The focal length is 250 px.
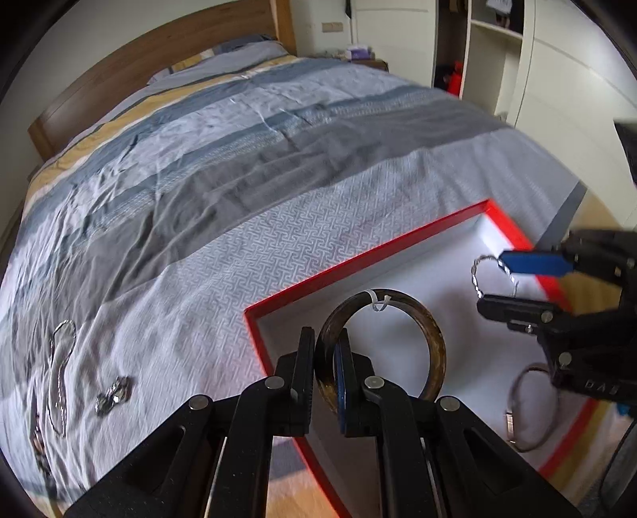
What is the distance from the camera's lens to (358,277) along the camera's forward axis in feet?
0.523

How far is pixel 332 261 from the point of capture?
19.1 cm

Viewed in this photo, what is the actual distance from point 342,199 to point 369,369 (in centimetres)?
17.0

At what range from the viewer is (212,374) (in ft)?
0.496

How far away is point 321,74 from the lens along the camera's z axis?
57.9cm

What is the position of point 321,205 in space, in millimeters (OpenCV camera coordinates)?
(-2, -61, 222)

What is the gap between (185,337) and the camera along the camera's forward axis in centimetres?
16.7

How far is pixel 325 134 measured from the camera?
1.026ft

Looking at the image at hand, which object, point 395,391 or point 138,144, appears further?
point 138,144

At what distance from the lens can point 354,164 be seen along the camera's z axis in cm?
25.8

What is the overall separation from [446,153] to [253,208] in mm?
253

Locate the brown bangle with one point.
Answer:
(398,339)

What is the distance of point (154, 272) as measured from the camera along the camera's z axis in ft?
0.674

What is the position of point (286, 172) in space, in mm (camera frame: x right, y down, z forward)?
(-43, -113, 264)

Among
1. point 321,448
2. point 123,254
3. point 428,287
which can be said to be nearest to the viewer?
point 321,448

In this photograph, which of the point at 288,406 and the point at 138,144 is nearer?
the point at 288,406

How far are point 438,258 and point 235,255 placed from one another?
0.171 m

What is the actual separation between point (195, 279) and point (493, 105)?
1.864 m
